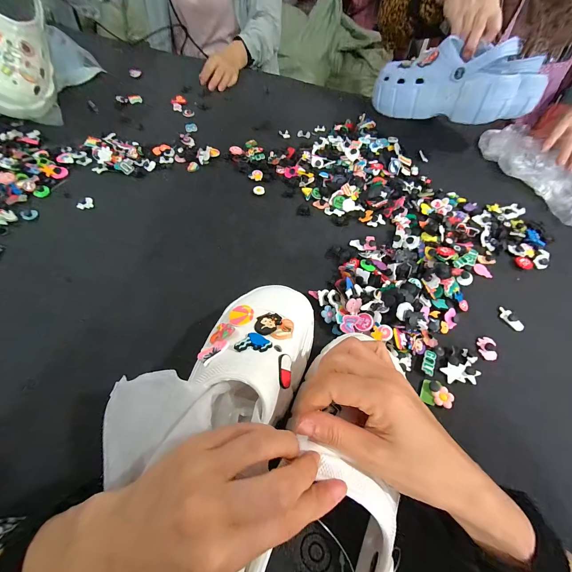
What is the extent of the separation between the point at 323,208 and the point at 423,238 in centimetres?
17.4

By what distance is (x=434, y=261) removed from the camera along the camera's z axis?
1.309 feet

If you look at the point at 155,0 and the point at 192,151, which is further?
the point at 155,0

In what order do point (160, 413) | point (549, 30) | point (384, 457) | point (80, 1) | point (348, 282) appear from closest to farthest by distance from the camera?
point (384, 457)
point (160, 413)
point (348, 282)
point (549, 30)
point (80, 1)

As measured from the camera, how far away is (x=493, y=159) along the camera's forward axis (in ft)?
1.80

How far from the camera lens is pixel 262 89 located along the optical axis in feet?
2.25

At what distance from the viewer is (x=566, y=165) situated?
19.45 inches

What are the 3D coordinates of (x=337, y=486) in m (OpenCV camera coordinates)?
(0.034, 0.132, 0.172)

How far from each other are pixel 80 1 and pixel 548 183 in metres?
1.21

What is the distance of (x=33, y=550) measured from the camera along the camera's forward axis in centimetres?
16.7

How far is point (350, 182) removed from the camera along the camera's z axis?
19.07 inches

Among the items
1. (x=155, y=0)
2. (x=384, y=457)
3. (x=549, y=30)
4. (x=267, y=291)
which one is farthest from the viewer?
(x=155, y=0)

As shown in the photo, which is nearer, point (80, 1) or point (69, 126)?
point (69, 126)

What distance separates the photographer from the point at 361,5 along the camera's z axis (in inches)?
63.57

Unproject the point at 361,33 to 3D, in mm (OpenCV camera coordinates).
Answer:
(434, -1449, 1493)

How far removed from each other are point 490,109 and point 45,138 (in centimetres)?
84.6

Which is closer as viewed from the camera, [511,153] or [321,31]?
[511,153]

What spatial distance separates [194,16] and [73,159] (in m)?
0.63

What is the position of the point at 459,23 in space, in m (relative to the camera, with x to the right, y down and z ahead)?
(0.306, -0.463, 0.459)

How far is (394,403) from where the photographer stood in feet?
0.58

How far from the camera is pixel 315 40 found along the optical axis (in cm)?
133.8

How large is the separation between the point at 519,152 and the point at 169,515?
0.77 m

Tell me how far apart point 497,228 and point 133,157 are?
675mm
